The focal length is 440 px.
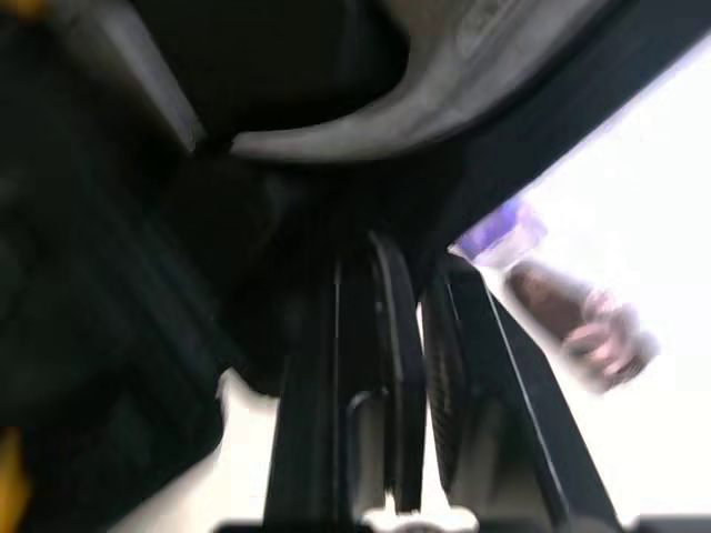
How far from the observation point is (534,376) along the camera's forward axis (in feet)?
0.201

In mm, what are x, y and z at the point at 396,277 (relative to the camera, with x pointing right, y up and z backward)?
(7, -2, -68)

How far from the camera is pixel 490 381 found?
0.199 feet

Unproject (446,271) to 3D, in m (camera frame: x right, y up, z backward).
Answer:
(0.016, -0.001, -0.073)

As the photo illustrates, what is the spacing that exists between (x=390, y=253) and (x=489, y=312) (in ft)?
0.059

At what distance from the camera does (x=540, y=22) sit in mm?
60

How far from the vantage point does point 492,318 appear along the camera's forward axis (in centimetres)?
6.8

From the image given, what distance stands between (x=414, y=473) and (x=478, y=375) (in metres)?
0.017

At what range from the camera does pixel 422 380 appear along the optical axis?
0.060 metres

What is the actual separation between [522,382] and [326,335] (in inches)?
1.12

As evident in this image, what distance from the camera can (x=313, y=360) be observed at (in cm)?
6.2

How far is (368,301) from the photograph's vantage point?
68 millimetres

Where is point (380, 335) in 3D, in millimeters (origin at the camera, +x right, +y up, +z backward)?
(4, -10, -64)

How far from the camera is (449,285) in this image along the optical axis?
7.1 cm

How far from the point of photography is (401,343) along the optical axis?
6.2 cm

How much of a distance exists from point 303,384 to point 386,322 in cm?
1.5
